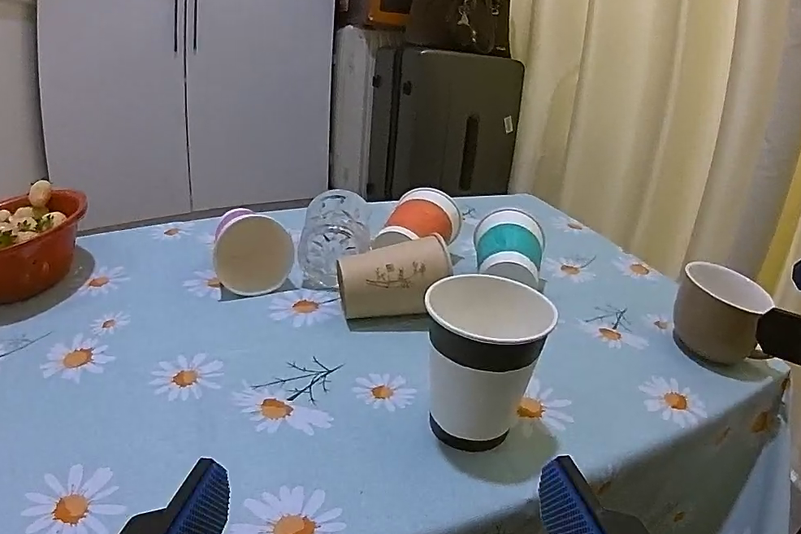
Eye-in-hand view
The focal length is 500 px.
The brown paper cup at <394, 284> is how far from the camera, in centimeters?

39.8 cm.

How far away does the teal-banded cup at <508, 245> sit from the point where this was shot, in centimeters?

44.2 cm.

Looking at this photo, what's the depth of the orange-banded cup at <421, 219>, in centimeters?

48.5 cm.

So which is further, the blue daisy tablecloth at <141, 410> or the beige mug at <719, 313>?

The beige mug.

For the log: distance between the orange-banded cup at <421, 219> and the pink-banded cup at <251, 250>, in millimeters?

168 mm.

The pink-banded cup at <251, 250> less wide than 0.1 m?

Yes.

